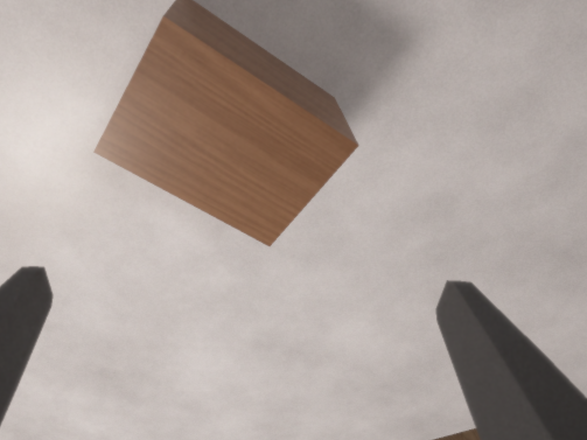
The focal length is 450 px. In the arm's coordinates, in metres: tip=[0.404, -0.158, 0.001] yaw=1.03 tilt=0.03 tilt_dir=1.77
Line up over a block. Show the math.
Block: at (225, 125)
Where the gripper would land: (241, 147)
Gap right in the image: about -0.005 m
Gap up in the image: about 0.007 m
Image right, in the arm's axes = (cos(yaw), sin(yaw)) = (cos(1.03), sin(1.03)) = (0.515, 0.857)
Image up, in the arm's axes = (-sin(yaw), cos(yaw)) = (-0.857, 0.515)
Move = gap right * image right + gap up * image up = -0.005 * (0.515, 0.857) + 0.007 * (-0.857, 0.515) = (-0.009, -0.001) m
New position = tip + move = (0.404, -0.158) + (-0.009, -0.001) = (0.395, -0.159) m
Distance to move = sqrt((-0.009)^2 + (-0.001)^2) = 0.009 m
Lined up already (within 0.02 m)? 0.009 < 0.02, so yes
